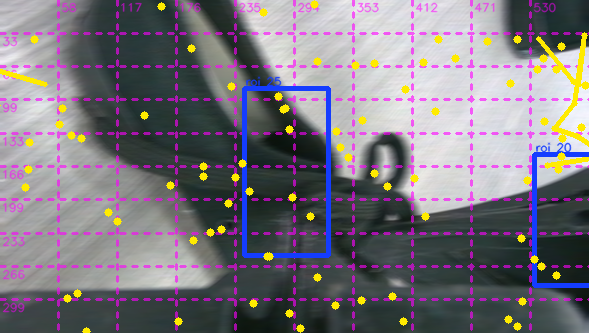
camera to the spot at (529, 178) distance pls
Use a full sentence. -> The camera's distance to the spot at (529, 178) comes out to 42.2 cm.
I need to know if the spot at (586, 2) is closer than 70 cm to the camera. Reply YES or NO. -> YES.
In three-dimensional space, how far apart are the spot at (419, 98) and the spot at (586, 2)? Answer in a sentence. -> From the spot at (419, 98) to the spot at (586, 2) it is 18.6 cm.
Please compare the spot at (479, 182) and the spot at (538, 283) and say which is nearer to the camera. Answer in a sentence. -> Out of the spot at (479, 182) and the spot at (538, 283), closest to the camera is the spot at (538, 283).
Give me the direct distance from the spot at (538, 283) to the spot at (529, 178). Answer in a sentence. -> The real-world distance between the spot at (538, 283) and the spot at (529, 178) is approximately 31.5 cm.
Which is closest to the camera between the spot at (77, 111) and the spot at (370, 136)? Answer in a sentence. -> Comparing the spot at (77, 111) and the spot at (370, 136), the smaller distance from the camera belongs to the spot at (77, 111).
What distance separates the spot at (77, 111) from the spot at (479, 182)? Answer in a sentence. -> The Euclidean distance from the spot at (77, 111) to the spot at (479, 182) measures 31.7 cm.
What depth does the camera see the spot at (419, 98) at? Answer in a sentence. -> Measured from the camera, the spot at (419, 98) is 31.4 cm away.
